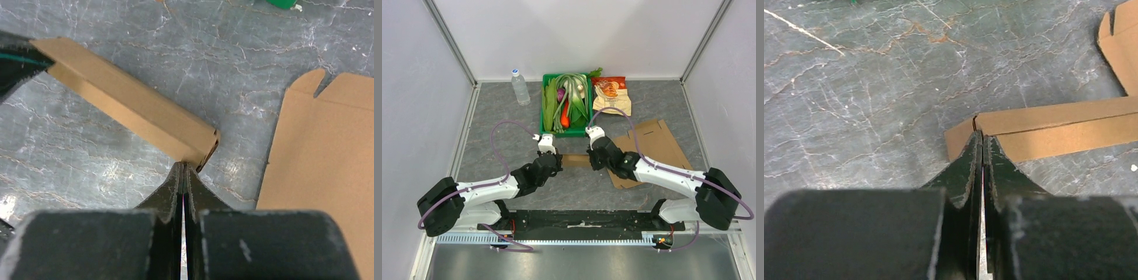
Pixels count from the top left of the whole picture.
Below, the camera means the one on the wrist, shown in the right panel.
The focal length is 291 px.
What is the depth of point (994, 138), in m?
0.137
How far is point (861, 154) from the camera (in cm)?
20.9
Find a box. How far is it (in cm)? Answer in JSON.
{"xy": [1071, 129], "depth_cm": 16.1}
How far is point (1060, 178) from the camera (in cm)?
25.1
